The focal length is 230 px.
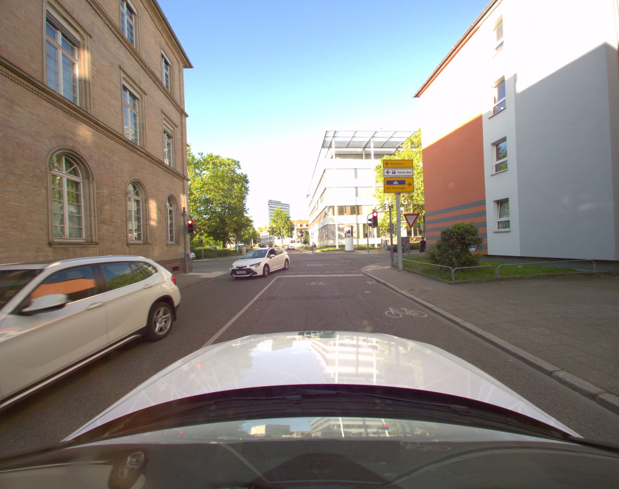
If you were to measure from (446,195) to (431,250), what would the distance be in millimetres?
6807

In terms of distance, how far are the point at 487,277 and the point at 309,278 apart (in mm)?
6546

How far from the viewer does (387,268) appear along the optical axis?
12436 millimetres

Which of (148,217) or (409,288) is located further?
(148,217)

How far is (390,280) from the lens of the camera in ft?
29.3

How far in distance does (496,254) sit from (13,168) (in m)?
17.3

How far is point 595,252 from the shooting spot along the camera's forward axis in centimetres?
765

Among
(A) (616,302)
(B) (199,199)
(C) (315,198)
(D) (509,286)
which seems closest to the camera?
(A) (616,302)

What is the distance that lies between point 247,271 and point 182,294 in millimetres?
6435

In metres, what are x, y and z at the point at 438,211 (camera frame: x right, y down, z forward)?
(8.43, -2.08, 15.63)

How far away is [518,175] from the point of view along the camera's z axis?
1007 centimetres

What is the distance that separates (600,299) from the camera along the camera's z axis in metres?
4.87

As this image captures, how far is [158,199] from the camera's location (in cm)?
1175

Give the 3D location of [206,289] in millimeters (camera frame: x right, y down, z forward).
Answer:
(-4147, 1775, 8973)

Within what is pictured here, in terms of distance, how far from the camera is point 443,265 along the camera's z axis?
29.9 ft

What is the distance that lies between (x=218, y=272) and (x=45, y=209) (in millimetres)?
8994

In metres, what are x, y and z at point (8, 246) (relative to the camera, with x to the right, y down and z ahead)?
(-7.12, 0.07, 5.40)

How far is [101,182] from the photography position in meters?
8.24

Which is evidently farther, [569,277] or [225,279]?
[225,279]

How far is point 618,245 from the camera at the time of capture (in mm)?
7228

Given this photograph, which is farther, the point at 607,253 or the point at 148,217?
the point at 148,217

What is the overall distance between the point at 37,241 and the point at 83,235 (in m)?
1.74

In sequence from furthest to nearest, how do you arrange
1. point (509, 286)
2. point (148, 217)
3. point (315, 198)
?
1. point (315, 198)
2. point (148, 217)
3. point (509, 286)
